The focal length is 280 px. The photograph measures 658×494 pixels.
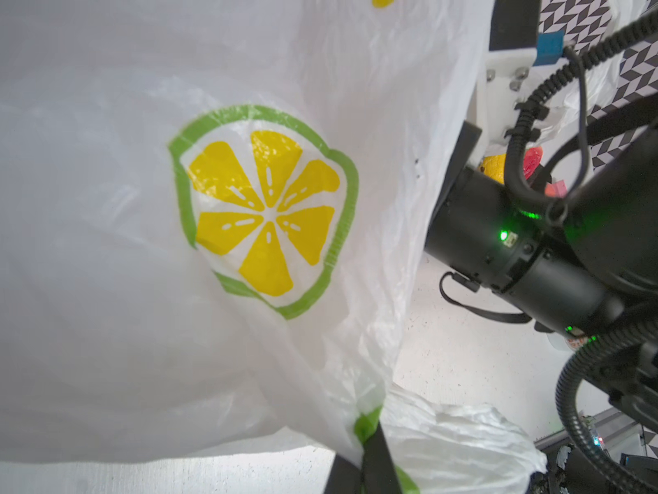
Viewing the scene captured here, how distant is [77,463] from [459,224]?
0.289 m

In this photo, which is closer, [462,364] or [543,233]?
[543,233]

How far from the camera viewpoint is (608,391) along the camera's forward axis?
140 millimetres

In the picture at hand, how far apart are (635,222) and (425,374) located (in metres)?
0.256

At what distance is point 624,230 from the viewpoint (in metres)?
0.108

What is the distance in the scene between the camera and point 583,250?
12.0cm

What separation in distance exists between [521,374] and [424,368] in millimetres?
184

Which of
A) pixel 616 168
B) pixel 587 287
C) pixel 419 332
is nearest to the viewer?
pixel 616 168

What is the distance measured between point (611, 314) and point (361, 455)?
0.492ft

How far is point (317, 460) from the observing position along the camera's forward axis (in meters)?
0.253

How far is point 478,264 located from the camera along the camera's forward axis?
148 mm

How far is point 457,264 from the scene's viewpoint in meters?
0.156

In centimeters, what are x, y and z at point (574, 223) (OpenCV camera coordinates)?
(11.1, -1.0, 12.0)

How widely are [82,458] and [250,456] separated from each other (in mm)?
114

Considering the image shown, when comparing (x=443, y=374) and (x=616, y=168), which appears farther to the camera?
(x=443, y=374)

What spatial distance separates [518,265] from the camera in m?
0.141

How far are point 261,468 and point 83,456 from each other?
12.7cm

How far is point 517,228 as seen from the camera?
0.139m

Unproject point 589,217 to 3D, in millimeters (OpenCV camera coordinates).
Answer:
(114, -12, 116)

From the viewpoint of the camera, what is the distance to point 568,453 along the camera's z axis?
1.204ft

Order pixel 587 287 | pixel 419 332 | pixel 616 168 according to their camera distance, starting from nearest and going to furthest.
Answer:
pixel 616 168, pixel 587 287, pixel 419 332

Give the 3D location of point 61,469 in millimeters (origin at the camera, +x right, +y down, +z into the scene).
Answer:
(-180, 140, 190)

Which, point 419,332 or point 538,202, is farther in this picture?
point 419,332
